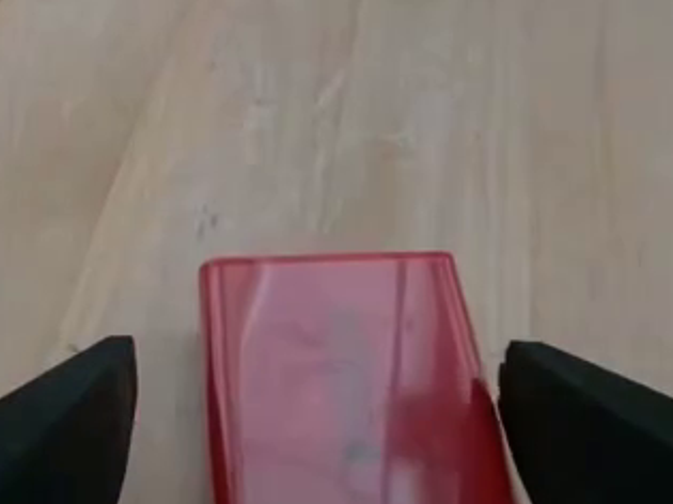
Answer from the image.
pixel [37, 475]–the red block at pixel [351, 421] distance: 4.9 cm.
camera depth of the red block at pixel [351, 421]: 10.3 cm.
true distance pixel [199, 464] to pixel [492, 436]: 5.0 cm.
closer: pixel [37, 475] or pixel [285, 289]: Pixel [37, 475].
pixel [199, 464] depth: 12.0 cm.
